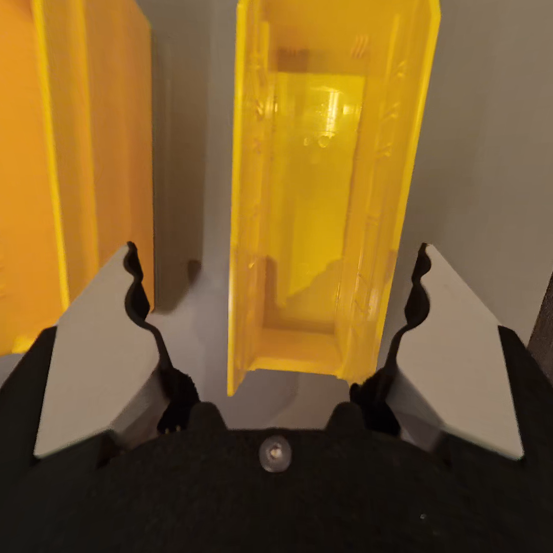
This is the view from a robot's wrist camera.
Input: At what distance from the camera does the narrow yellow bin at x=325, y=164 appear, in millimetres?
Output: 251 millimetres
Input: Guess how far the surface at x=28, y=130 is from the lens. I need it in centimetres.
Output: 22 centimetres
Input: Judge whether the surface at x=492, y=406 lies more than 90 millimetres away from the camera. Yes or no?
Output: No
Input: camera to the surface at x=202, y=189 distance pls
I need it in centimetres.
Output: 27 centimetres
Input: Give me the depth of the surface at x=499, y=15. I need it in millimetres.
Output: 209 millimetres
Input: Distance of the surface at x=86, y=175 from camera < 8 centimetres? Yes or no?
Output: No
